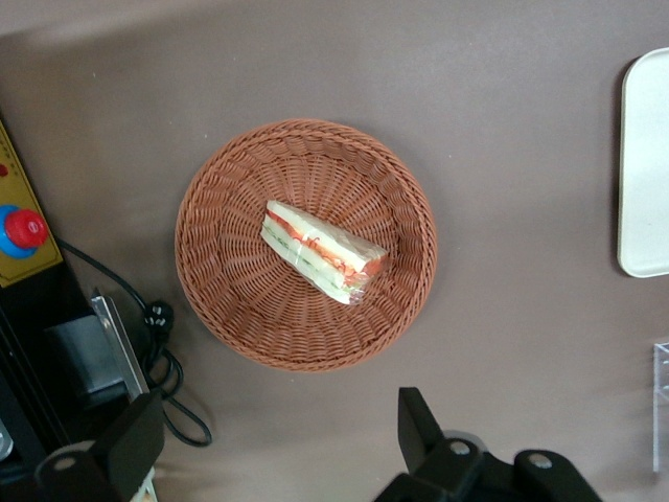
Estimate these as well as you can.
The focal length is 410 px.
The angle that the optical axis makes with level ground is 76°.
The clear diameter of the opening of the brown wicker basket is 11 inches.
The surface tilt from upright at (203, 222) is 30°.
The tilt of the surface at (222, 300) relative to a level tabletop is 59°.
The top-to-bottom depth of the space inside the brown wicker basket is 2 inches.
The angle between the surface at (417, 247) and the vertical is 33°.
